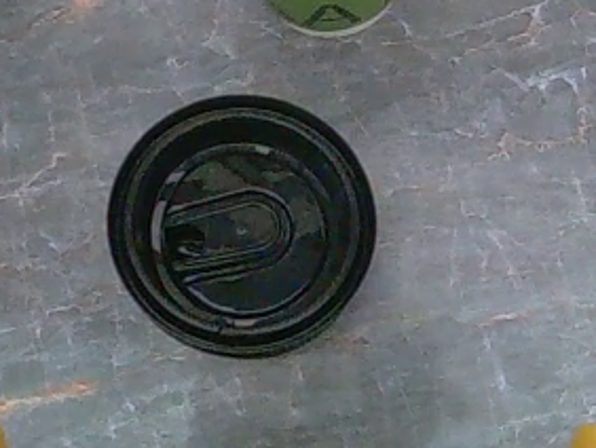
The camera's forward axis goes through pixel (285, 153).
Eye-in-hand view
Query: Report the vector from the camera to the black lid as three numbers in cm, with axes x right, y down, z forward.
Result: (-1.6, 2.1, 30.1)
